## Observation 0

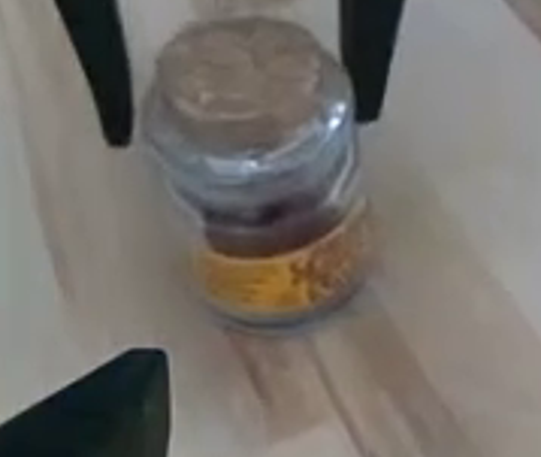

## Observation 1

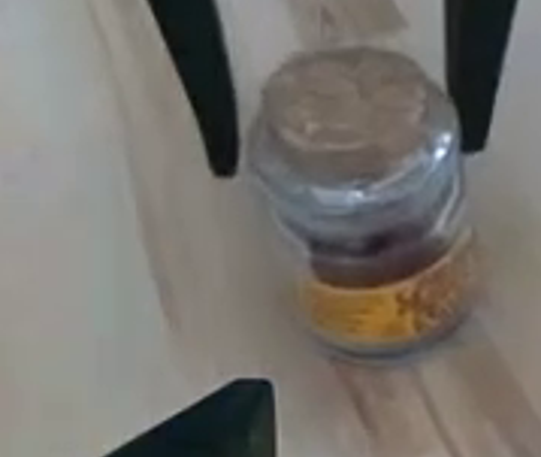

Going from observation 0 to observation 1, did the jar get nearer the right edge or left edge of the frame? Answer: Right edge.
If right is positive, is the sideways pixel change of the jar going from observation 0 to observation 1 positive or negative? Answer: Positive.
